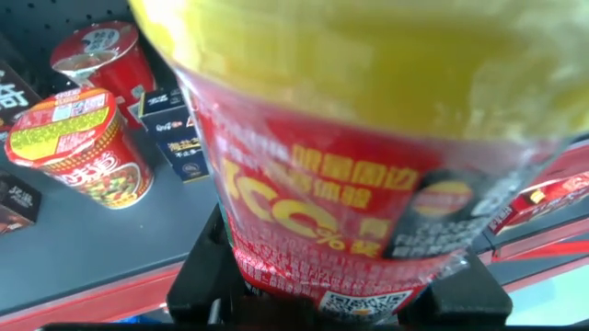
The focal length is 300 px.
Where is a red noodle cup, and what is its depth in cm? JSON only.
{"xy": [68, 141], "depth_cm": 24.8}
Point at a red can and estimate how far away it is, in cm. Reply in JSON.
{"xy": [98, 58], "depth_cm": 31.5}
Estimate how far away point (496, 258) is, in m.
0.711
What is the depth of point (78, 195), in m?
0.342
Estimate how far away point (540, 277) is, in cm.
103.8
